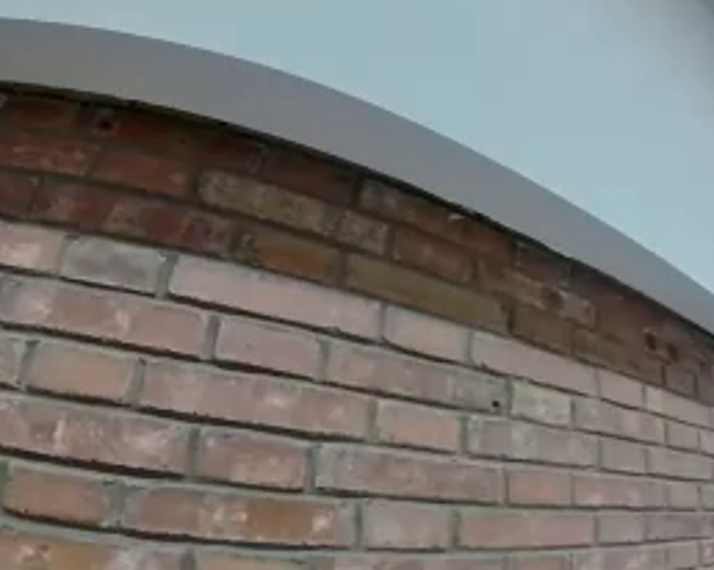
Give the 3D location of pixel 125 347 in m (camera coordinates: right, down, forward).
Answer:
(-0.234, 0.051, 0.427)

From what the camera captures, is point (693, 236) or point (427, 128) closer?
point (427, 128)

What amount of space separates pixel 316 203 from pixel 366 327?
169mm

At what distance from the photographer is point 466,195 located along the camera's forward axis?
1.747ft

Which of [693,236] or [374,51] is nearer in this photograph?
[374,51]

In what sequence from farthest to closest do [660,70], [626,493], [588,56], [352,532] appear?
[660,70] > [588,56] > [626,493] > [352,532]

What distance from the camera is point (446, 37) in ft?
1.741

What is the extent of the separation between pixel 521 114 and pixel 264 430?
482 millimetres

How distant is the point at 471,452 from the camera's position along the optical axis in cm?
46.6

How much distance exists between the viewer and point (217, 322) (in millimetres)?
460

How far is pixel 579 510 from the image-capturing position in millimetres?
463

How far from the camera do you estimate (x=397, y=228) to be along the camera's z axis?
569 mm

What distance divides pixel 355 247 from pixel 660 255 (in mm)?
431

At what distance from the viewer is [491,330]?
0.546 metres

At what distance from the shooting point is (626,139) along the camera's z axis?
0.597 meters

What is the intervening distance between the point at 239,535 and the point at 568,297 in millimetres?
563

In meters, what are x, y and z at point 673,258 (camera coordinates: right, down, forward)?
(0.466, -0.069, 0.526)

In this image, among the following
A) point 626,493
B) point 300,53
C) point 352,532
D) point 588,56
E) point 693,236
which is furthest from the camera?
point 588,56

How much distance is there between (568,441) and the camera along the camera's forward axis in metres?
0.506

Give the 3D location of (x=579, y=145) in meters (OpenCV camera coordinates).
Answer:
(0.291, -0.212, 0.539)

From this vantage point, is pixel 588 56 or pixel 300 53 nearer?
pixel 300 53

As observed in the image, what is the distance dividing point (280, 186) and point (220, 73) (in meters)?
0.150

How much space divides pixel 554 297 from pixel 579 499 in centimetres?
31.6
